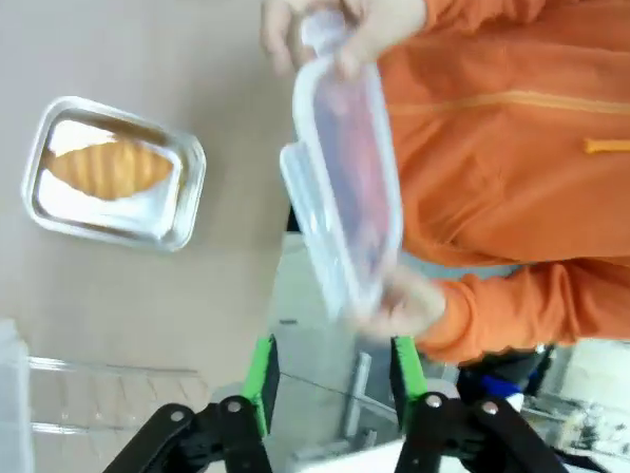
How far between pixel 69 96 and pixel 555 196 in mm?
510

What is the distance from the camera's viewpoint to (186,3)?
0.400 metres

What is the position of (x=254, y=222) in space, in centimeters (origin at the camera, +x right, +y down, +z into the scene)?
(-7.5, -1.8, 47.9)

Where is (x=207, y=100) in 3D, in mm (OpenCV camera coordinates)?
(-128, -164, 432)

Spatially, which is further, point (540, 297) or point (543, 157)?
point (540, 297)

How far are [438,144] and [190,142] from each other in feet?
0.910

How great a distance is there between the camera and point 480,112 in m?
0.364

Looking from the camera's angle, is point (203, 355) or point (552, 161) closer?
point (552, 161)

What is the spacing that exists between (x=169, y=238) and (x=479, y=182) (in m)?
0.348

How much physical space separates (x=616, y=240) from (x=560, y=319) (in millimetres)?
134

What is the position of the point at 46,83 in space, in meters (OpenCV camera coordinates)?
(-0.292, -0.170, 0.326)

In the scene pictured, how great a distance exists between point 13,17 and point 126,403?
1.586 feet

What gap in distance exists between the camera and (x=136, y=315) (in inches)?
15.90

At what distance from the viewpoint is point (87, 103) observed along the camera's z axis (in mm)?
338

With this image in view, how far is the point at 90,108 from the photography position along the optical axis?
342 mm

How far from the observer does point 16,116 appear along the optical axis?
0.312m

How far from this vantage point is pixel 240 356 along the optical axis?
1.560 feet

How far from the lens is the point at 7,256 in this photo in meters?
0.320

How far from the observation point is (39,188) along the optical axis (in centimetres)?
33.6

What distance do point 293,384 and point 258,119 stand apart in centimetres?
128.0
